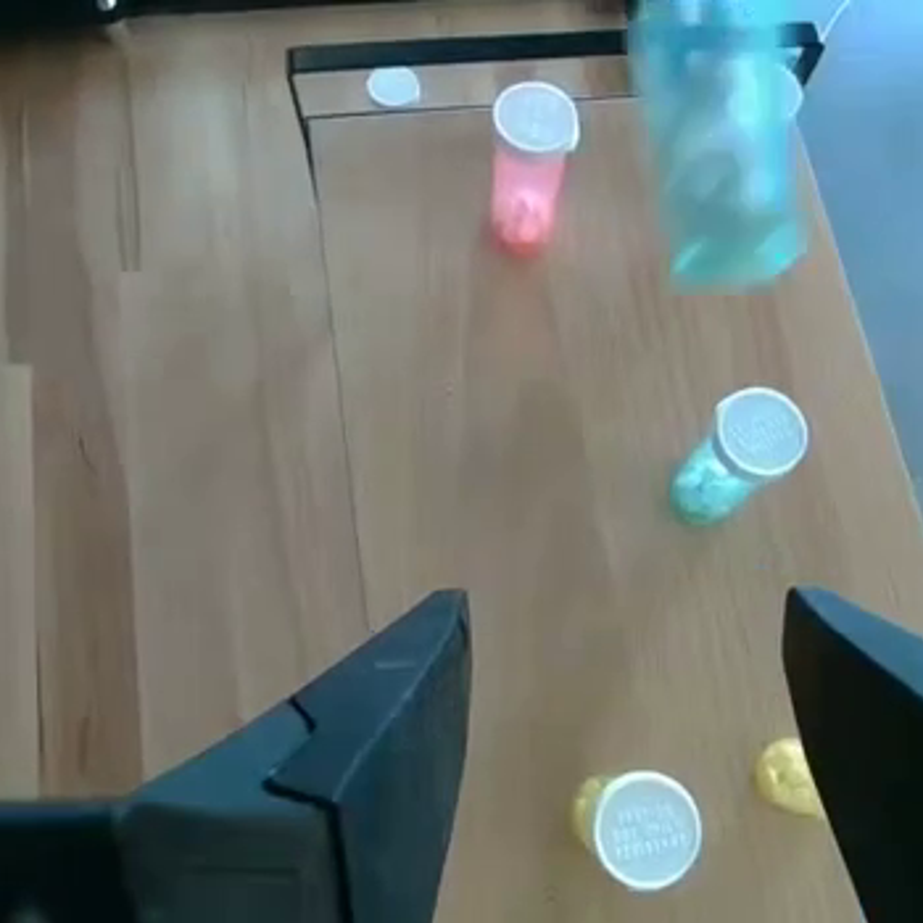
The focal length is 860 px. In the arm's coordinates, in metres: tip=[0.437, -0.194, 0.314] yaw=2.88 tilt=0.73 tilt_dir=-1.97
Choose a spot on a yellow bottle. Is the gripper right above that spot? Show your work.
Yellow bottle: pixel (642, 824)
Spot straight below the gripper: (529, 727)
Offset right in the image ≈ 0.022 m
Offset up in the image ≈ -0.027 m
Image right, in the arm's axes = (cos(yaw), sin(yaw)) = (cos(2.88), sin(2.88)) = (-0.966, 0.259)
Image up, in the arm's axes = (-sin(yaw), cos(yaw)) = (-0.259, -0.966)
Move = offset right * image right + offset up * image up = 0.022 * (-0.966, 0.259) + (-0.027) * (-0.259, -0.966) = (-0.014, 0.032) m
Target = tip + move = (0.437, -0.194) + (-0.014, 0.032) = (0.423, -0.162) m
Distance to move = sqrt((-0.014)^2 + 0.032^2) = 0.035 m
Lined up (within 0.02 m)? 0.035 >= 0.02, so no
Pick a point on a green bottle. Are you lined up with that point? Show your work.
Green bottle: pixel (726, 454)
Spot straight below the gripper: (529, 727)
Offset right in the image ≈ 0.049 m
Offset up in the image ≈ 0.069 m
Image right, in the arm's axes = (cos(yaw), sin(yaw)) = (cos(2.88), sin(2.88)) = (-0.966, 0.259)
Image up, in the arm's axes = (-sin(yaw), cos(yaw)) = (-0.259, -0.966)
Move = offset right * image right + offset up * image up = 0.049 * (-0.966, 0.259) + 0.069 * (-0.259, -0.966) = (-0.065, -0.054) m
Target = tip + move = (0.437, -0.194) + (-0.065, -0.054) = (0.372, -0.248) m
Distance to move = sqrt((-0.065)^2 + (-0.054)^2) = 0.085 m
Lined up (within 0.02 m)? 0.085 >= 0.02, so no
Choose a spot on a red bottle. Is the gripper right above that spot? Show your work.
Red bottle: pixel (523, 162)
Spot straight below the gripper: (529, 727)
Offset right in the image ≈ -0.010 m
Offset up in the image ≈ 0.168 m
Image right, in the arm's axes = (cos(yaw), sin(yaw)) = (cos(2.88), sin(2.88)) = (-0.966, 0.259)
Image up, in the arm's axes = (-sin(yaw), cos(yaw)) = (-0.259, -0.966)
Move = offset right * image right + offset up * image up = -0.010 * (-0.966, 0.259) + 0.168 * (-0.259, -0.966) = (-0.034, -0.165) m
Target = tip + move = (0.437, -0.194) + (-0.034, -0.165) = (0.403, -0.359) m
Distance to move = sqrt((-0.034)^2 + (-0.165)^2) = 0.168 m
Lined up (within 0.02 m)? 0.168 >= 0.02, so no
